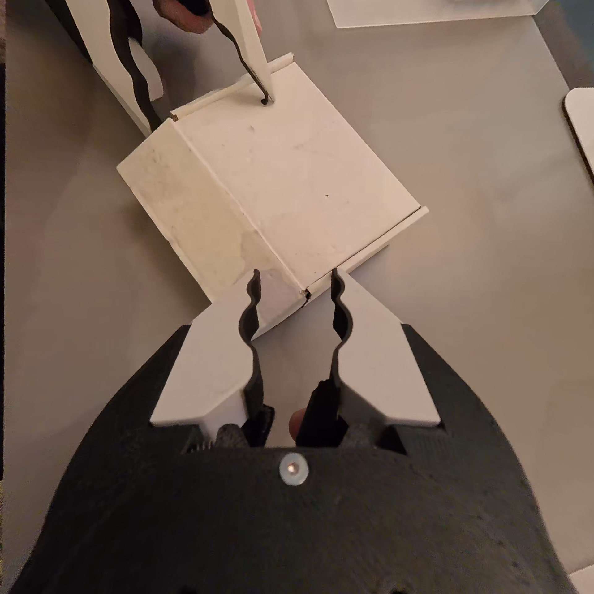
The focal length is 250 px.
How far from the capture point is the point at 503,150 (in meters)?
0.260

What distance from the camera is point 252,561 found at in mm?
39

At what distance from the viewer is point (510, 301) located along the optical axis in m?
0.223

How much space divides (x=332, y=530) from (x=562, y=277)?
0.316m

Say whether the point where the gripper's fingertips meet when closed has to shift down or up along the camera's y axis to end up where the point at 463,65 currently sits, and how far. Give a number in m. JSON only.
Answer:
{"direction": "up", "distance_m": 0.245}

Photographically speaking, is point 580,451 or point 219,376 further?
point 580,451

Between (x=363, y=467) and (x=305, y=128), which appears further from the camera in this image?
(x=305, y=128)

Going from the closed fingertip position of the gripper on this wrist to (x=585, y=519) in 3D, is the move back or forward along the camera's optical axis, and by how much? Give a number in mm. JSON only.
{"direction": "forward", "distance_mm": 38}

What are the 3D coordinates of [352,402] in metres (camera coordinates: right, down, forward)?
(0.016, 0.029, 0.069)

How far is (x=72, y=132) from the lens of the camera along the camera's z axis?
21.3 cm

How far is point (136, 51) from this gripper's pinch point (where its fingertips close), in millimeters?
202

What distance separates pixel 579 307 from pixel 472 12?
35.1 centimetres

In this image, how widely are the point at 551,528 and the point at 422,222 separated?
0.257 meters

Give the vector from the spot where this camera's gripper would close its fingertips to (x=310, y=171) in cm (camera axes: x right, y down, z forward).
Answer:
(0.9, -7.1, 1.7)

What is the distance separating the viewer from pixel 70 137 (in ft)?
0.695

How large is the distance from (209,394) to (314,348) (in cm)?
13.5

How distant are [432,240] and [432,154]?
0.093 meters

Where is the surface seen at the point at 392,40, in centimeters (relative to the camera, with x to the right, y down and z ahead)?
(10.6, -28.3, 27.6)

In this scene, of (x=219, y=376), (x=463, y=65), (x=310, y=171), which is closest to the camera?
(x=219, y=376)

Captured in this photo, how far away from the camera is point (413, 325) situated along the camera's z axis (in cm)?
21.0

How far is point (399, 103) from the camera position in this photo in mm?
258

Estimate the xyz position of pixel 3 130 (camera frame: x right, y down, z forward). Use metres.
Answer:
(-0.252, -0.143, 0.214)

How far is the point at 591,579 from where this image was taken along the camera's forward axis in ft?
0.579

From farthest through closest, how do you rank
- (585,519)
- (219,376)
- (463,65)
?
1. (463,65)
2. (585,519)
3. (219,376)

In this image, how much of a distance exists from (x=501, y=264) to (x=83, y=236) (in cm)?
35.9

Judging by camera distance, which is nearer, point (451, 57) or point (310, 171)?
point (310, 171)

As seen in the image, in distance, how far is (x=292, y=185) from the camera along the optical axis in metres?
0.166
